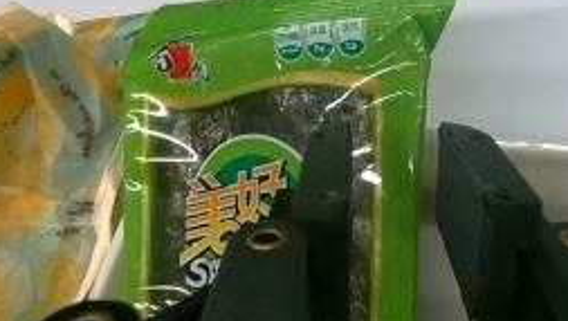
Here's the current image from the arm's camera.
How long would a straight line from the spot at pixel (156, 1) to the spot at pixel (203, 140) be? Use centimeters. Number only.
18.1
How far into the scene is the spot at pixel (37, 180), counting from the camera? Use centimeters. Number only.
18.7
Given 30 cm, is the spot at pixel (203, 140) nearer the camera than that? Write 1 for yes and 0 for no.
1
